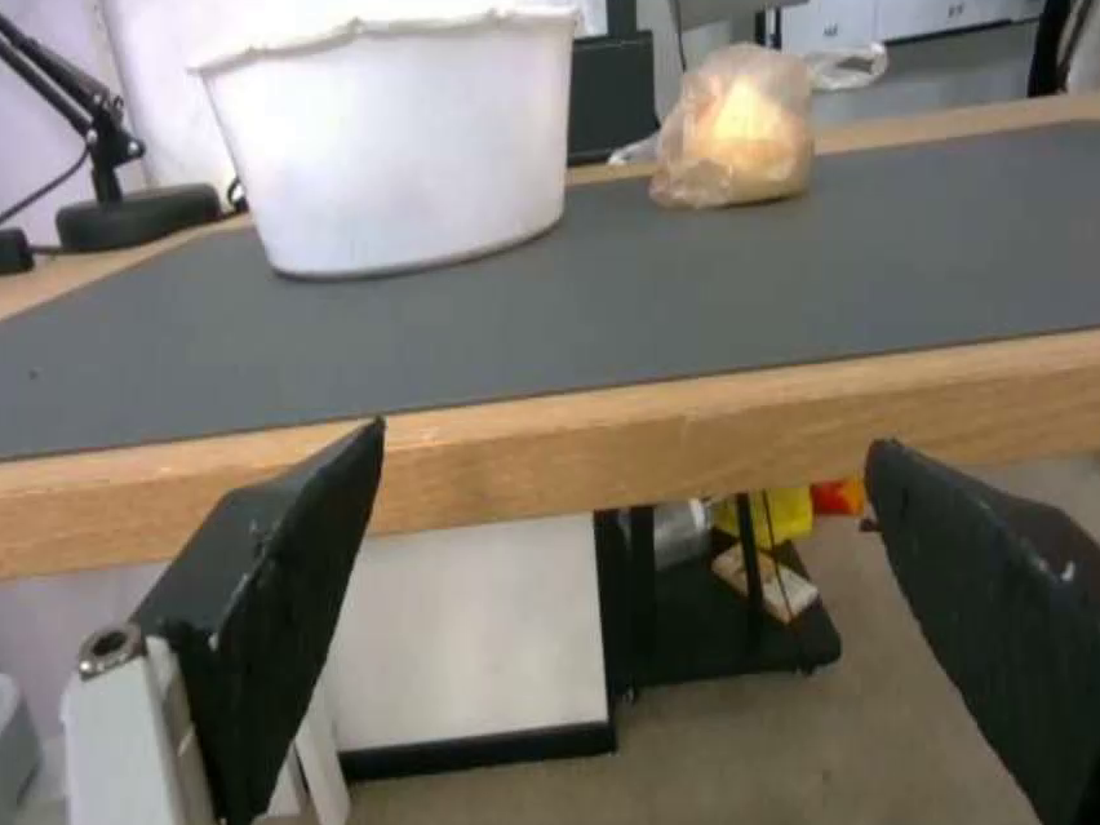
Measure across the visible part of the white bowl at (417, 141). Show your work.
True size ≈ 19.1 cm
Edge pixels: (233, 156), (566, 130)
Size in the image = √((566 − 233)² + (156 − 130)²) = 334 px
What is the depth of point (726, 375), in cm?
20.5
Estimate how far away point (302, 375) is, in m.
0.25
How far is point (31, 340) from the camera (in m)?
0.33
